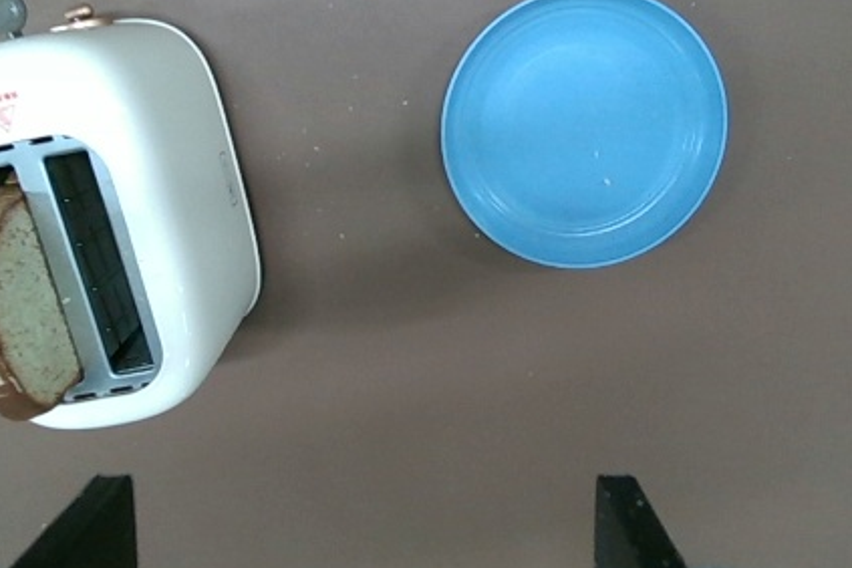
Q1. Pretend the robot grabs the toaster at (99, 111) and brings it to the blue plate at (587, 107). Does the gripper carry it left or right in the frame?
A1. right

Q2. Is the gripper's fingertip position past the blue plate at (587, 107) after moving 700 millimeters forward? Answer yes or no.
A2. yes

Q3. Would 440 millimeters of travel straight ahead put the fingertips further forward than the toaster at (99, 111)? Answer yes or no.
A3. yes

